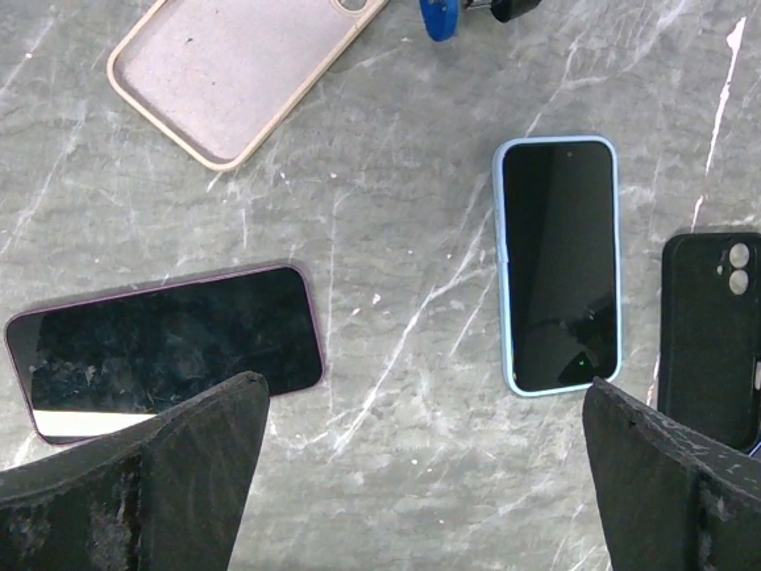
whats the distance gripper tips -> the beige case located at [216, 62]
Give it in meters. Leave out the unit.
0.230
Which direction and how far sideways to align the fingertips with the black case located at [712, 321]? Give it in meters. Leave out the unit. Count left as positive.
-0.183
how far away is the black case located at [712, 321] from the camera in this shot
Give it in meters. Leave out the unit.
0.379
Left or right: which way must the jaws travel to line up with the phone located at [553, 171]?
right
